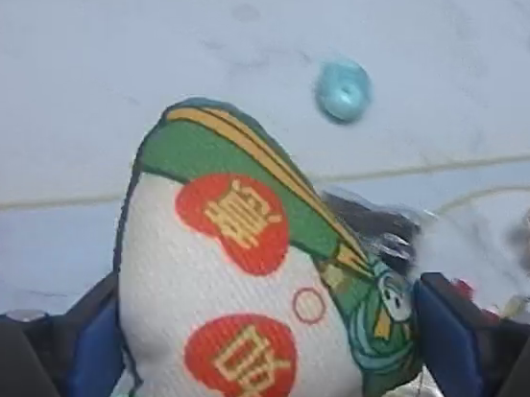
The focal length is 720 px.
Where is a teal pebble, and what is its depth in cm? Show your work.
Position in the image: (343, 90)
Opposite edges: (343, 59), (343, 123)
Size in the image = 123 - 59 = 64 px
Actual size ≈ 3.8 cm
Depth = focal length × actual size / size in the image = 720 × 3.8 / 64 = 42.8 cm
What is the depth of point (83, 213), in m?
0.348
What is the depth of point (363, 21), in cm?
48.4
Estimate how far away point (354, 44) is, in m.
0.467
